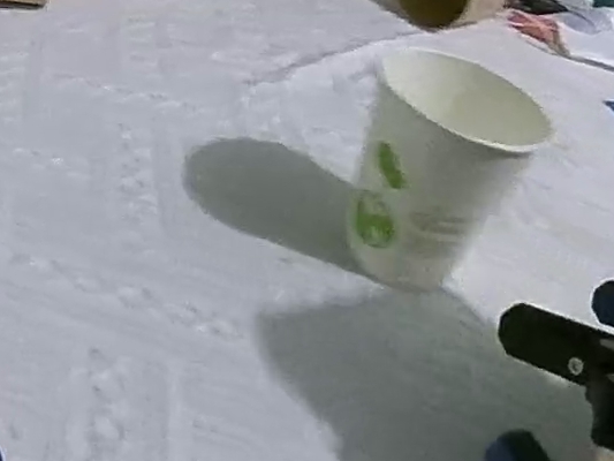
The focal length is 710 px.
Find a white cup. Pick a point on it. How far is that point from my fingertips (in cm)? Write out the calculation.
Where the fingertips would meet: at (239, 434), depth ≈ 13.1 cm
White cup: at (455, 136), depth ≈ 23.2 cm
Ahead = object depth - fingertip depth = 23.2 - 13.1 = 10.1 cm
Right of the fingertips ≈ 7.3 cm
Down from the fingertips ≈ -7.3 cm
Total distance = √(ahead² + right² + down²) = √(10.1² + 7.3² + (-7.3)²) = 14.4 cm
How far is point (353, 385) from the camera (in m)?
0.25
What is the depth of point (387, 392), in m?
0.25
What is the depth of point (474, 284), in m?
0.31
